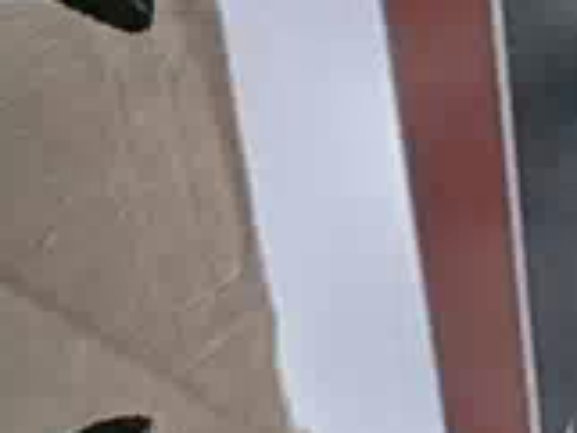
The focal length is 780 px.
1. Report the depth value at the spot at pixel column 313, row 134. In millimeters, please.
489 mm
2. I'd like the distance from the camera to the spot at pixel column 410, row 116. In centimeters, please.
240 cm
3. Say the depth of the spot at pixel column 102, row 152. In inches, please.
14 in
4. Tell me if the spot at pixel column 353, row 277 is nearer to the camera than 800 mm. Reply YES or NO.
YES
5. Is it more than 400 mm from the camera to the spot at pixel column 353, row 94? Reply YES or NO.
YES
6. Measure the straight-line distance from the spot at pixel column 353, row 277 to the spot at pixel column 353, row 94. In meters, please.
0.12 m
